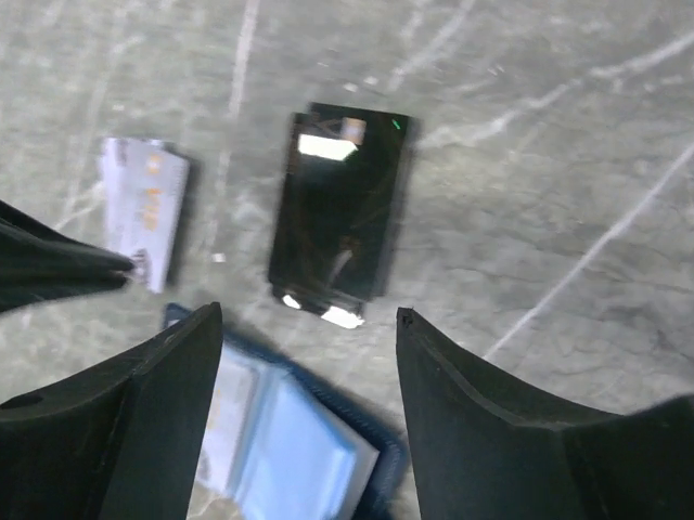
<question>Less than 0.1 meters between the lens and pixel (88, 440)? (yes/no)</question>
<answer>Yes</answer>
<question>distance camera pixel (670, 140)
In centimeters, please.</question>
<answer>16.4 centimeters</answer>
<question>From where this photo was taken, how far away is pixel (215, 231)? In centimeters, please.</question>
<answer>27.1 centimeters</answer>
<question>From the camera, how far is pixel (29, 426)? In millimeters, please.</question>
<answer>53 millimeters</answer>
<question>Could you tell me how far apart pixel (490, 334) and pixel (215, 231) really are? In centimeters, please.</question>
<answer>16.1 centimeters</answer>
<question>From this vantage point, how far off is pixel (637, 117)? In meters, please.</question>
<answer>0.168 meters</answer>
